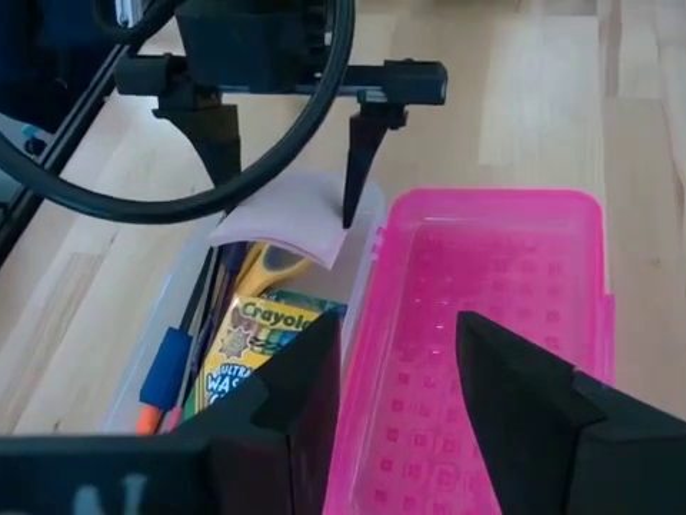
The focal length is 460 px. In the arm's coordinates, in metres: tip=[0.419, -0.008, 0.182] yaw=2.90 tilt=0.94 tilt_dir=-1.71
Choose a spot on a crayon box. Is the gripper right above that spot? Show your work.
Crayon box: at (257, 344)
Where the gripper would land: (429, 461)
Gap right in the picture ≈ -0.098 m
Gap up in the picture ≈ 0.064 m
Picture right, in the arm's axes = (cos(yaw), sin(yaw)) = (cos(2.90), sin(2.90)) = (-0.971, 0.239)
Picture up, in the arm's axes = (-sin(yaw), cos(yaw)) = (-0.239, -0.971)
Move = gap right · picture right + gap up · picture up = -0.098 · (-0.971, 0.239) + 0.064 · (-0.239, -0.971) = (0.080, -0.086) m
Target = tip + move = (0.419, -0.008) + (0.080, -0.086) = (0.499, -0.094) m
Distance to move = √(0.080² + (-0.086)²) = 0.117 m
Lined up (within 0.02 m)? 0.117 ≥ 0.02, so no
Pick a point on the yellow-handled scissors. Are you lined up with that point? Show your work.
Yellow-handled scissors: at (282, 263)
Where the gripper would land: (429, 461)
Gap right in the picture ≈ -0.097 m
Gap up in the picture ≈ 0.135 m
Picture right, in the arm's axes = (cos(yaw), sin(yaw)) = (cos(2.90), sin(2.90)) = (-0.971, 0.239)
Picture up, in the arm's axes = (-sin(yaw), cos(yaw)) = (-0.239, -0.971)
Move = gap right · picture right + gap up · picture up = -0.097 · (-0.971, 0.239) + 0.135 · (-0.239, -0.971) = (0.062, -0.154) m
Target = tip + move = (0.419, -0.008) + (0.062, -0.154) = (0.481, -0.162) m
Distance to move = √(0.062² + (-0.154)²) = 0.166 m
Lined up (within 0.02 m)? 0.166 ≥ 0.02, so no
